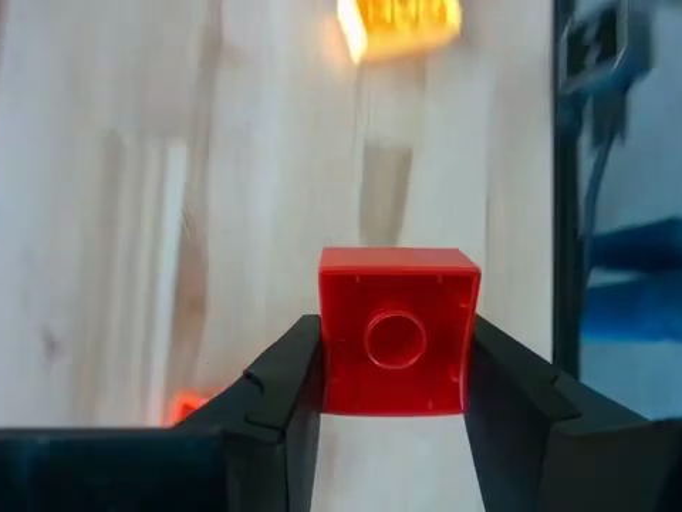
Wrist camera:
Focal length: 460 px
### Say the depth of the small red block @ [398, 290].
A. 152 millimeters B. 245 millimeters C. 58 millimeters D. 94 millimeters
D.

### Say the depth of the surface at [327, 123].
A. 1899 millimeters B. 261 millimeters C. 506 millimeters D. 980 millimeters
B.

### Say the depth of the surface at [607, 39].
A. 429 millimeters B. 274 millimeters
B.

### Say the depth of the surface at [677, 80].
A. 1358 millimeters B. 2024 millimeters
A.

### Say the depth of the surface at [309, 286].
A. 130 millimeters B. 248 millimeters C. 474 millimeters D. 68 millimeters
B.

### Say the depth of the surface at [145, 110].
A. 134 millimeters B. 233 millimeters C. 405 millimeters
B.

